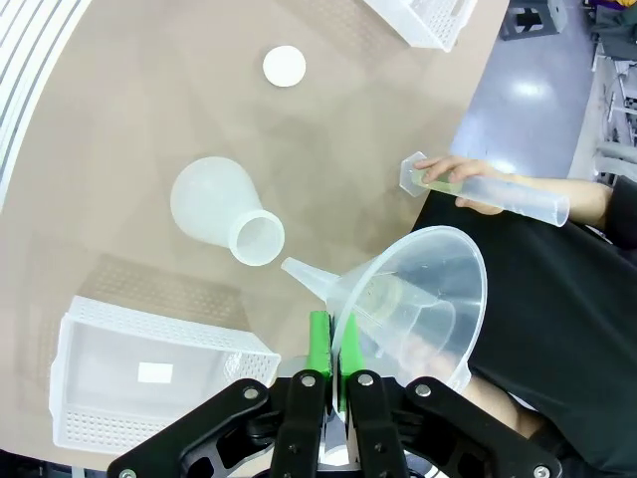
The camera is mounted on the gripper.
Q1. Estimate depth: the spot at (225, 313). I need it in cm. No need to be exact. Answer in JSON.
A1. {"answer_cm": 49}

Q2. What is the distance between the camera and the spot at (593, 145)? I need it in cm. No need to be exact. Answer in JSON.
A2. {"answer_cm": 275}

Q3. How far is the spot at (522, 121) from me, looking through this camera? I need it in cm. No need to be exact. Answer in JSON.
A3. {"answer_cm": 202}

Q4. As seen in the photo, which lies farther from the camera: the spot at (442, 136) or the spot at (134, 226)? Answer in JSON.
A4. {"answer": "spot at (442, 136)"}

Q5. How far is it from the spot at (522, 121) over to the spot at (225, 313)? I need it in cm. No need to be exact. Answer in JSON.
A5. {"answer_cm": 229}

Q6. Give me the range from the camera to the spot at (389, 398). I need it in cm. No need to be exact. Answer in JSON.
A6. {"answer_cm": 10}

